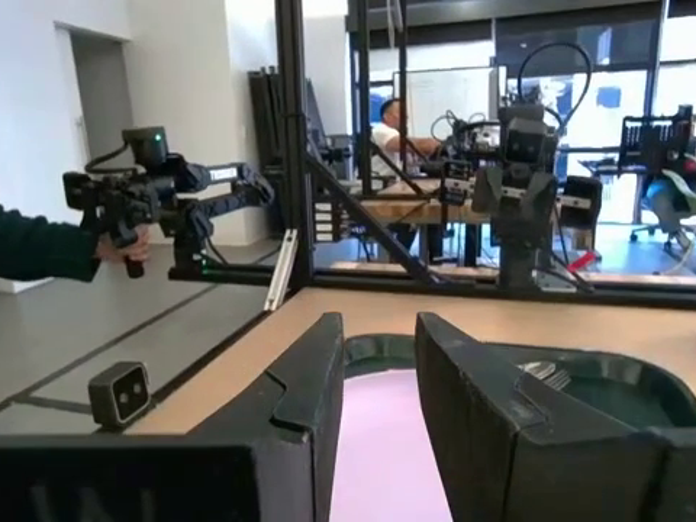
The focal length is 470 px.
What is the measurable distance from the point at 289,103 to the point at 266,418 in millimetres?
760

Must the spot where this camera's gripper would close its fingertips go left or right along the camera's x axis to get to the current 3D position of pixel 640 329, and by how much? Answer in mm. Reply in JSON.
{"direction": "right", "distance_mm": 373}

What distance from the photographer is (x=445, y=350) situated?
0.086 m

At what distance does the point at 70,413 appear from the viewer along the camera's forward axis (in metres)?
2.009

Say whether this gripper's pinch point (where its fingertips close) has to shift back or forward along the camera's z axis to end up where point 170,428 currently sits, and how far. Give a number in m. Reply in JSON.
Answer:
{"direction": "forward", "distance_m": 0.329}

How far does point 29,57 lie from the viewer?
331.6 centimetres

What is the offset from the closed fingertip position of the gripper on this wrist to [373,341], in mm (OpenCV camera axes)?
(21, 79, 460)

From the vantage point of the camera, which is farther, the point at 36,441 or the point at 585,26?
the point at 585,26

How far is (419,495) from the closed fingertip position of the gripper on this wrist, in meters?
0.278

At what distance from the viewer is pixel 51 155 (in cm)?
355.9

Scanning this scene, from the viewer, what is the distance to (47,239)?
62.6 cm

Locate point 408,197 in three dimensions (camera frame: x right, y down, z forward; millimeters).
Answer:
(236, -248, 1850)

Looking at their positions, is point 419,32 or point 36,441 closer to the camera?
point 36,441

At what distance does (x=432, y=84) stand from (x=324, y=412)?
3.741 metres

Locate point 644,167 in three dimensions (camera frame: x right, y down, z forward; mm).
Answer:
(2213, -698, 3492)

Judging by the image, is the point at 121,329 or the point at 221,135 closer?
the point at 121,329

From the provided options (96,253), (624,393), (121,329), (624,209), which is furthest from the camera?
(624,209)

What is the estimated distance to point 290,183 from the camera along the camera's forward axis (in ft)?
2.641

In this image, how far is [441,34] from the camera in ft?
14.164

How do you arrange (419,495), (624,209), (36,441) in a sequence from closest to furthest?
1. (36,441)
2. (419,495)
3. (624,209)

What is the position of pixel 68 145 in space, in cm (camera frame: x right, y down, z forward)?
(-220.8, -91.2, 367.3)

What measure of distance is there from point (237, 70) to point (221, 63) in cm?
14.2

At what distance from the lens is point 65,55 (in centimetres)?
360.4

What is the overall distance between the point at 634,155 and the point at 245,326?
3.788 metres

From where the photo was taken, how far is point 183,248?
0.926 metres

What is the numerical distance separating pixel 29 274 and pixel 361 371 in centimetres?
46.8

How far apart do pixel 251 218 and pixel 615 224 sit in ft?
10.293
